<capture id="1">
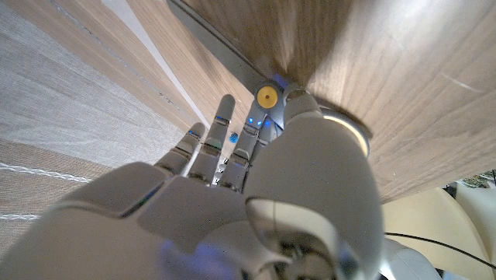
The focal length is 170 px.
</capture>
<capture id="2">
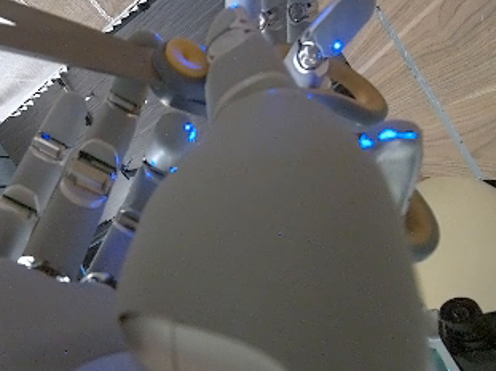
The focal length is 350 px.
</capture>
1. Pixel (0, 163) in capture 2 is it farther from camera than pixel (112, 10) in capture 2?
Yes
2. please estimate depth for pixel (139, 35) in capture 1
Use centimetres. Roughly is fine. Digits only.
13
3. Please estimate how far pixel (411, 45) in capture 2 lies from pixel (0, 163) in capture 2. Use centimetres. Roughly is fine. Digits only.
213
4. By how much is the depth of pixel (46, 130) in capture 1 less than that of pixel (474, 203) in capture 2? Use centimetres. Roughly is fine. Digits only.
130
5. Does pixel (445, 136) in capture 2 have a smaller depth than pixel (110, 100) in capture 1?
No
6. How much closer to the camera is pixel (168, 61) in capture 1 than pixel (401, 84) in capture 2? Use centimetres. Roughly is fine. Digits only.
51
